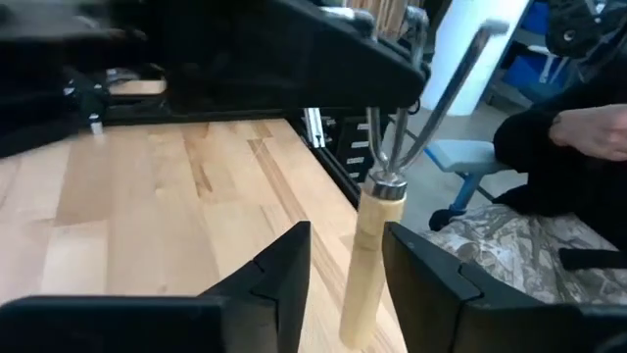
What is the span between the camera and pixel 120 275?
0.949 feet

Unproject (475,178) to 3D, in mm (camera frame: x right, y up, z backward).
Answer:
(398, 2, -788)

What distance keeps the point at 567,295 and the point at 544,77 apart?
106.06 inches

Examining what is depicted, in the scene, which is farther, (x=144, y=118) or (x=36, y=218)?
(x=144, y=118)

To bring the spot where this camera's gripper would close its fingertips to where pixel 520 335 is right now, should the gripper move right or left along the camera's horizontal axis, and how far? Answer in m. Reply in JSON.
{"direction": "right", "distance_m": 0.019}

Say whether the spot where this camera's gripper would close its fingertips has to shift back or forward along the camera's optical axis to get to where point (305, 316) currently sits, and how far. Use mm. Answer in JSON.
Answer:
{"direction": "forward", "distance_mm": 181}

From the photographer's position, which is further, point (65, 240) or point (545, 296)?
point (545, 296)

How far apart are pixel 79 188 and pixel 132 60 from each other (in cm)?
36.3

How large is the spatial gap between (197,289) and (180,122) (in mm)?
325

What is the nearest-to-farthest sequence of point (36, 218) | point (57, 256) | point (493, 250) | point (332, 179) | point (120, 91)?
point (57, 256)
point (36, 218)
point (332, 179)
point (120, 91)
point (493, 250)

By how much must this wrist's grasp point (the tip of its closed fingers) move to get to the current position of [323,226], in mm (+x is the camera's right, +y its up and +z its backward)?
(-1, -38, -283)

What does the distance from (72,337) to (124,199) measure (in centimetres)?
38.2

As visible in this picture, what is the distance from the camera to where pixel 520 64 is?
2.788 meters

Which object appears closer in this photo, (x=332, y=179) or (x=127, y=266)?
(x=127, y=266)

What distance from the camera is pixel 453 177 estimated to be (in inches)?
85.40

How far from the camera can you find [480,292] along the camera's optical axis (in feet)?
0.199

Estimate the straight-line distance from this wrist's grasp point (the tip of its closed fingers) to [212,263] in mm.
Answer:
247

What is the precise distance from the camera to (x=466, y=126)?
2925 millimetres

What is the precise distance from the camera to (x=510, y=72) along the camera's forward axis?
2889mm

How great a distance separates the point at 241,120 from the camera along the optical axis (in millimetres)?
574

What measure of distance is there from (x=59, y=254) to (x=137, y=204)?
0.289 feet

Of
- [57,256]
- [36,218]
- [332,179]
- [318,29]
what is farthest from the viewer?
[332,179]

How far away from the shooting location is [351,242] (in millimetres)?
378

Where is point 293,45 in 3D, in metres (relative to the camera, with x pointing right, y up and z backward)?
(-0.007, 0.042, -0.100)

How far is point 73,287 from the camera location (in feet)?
0.893

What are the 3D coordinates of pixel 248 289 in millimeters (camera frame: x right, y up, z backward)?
(-13, -21, -61)

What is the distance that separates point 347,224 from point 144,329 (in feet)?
1.231
